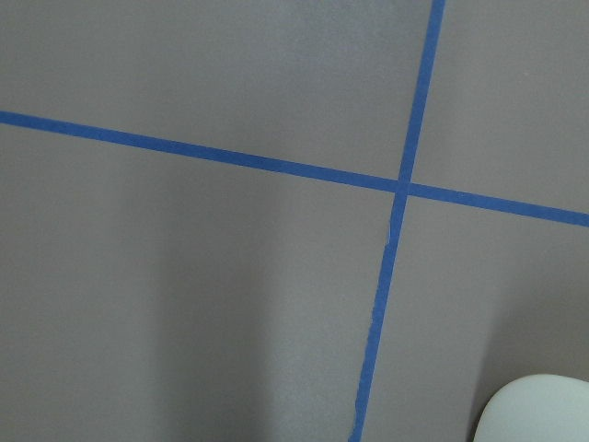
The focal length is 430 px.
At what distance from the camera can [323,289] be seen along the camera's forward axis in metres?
0.345

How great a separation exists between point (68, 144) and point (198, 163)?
0.350 ft

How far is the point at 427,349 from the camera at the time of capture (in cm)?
34.5

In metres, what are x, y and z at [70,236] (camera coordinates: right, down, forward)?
(-0.184, 0.014, 0.347)

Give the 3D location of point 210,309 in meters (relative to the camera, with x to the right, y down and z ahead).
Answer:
(-0.070, 0.074, 0.347)

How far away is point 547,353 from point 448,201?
0.147m

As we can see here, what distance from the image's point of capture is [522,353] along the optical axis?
13.53 inches

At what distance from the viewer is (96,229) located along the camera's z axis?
0.347m

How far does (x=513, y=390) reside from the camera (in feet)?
1.109

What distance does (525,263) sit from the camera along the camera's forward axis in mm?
341

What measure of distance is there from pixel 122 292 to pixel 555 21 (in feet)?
1.333

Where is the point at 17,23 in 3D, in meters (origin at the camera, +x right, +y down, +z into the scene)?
(-0.224, -0.158, 0.341)

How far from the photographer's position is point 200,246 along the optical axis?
1.133 ft

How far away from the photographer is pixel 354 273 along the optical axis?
34.4cm

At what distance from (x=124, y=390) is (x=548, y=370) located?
0.347 metres

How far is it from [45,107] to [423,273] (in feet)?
1.095

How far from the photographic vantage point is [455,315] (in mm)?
344

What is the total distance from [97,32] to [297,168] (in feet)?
0.635
